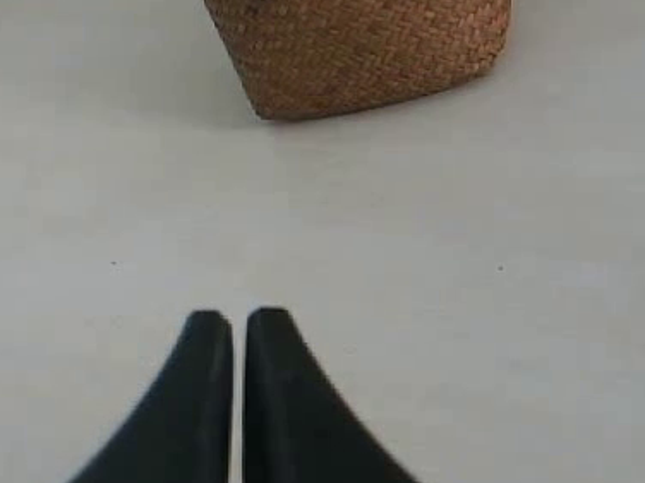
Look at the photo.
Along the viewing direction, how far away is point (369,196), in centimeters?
I'd say 49cm.

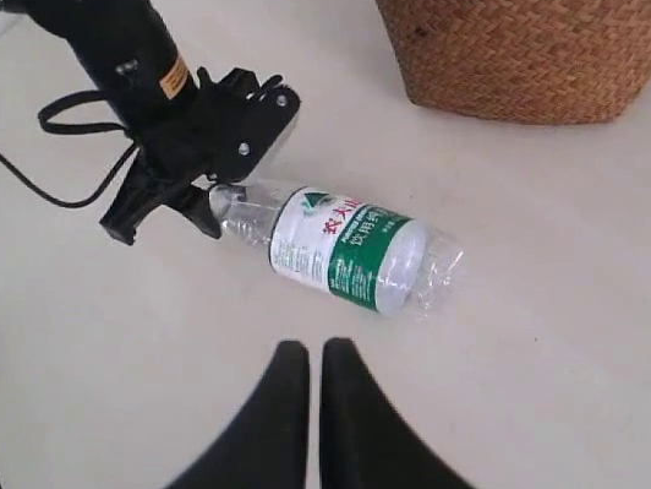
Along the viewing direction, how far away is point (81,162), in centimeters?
I'd say 65cm.

